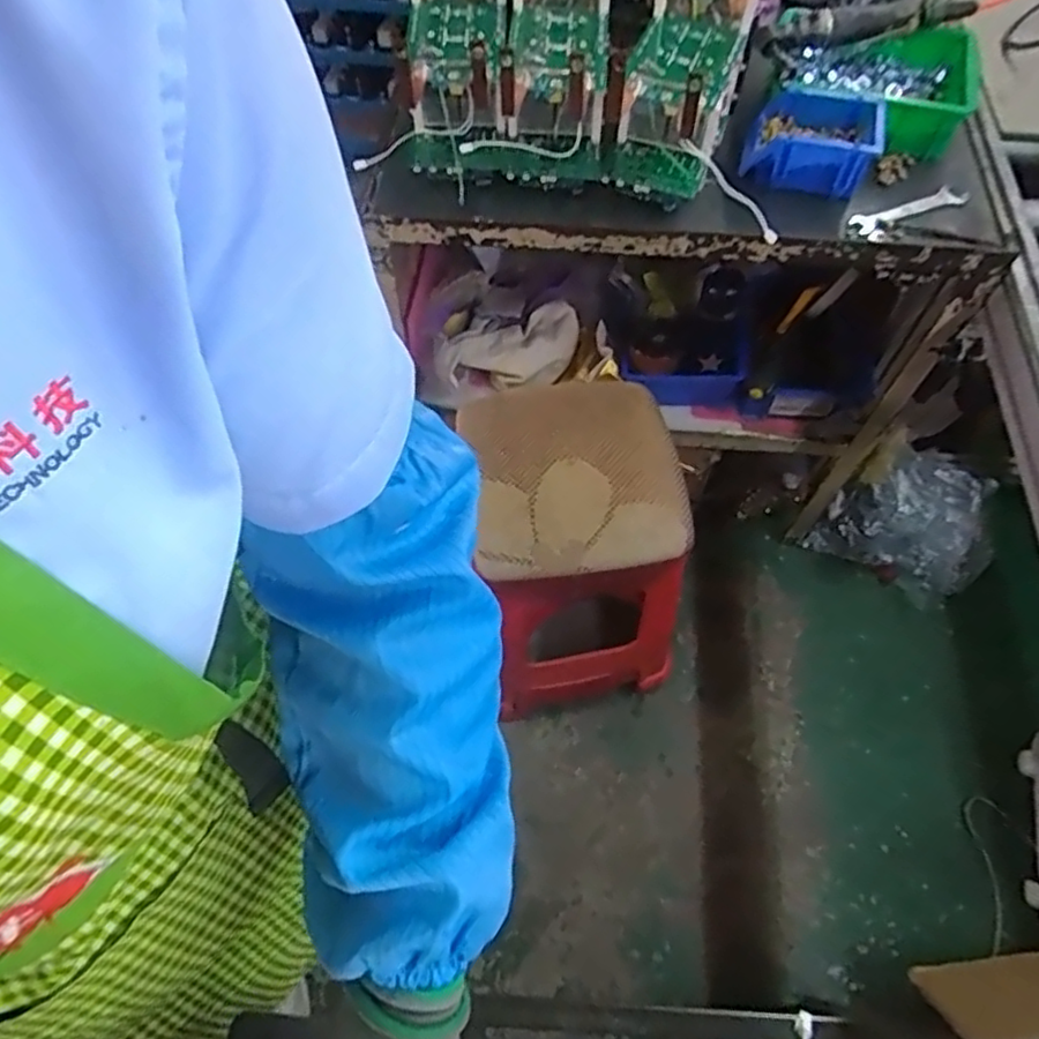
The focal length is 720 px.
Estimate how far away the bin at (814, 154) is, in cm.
88.3
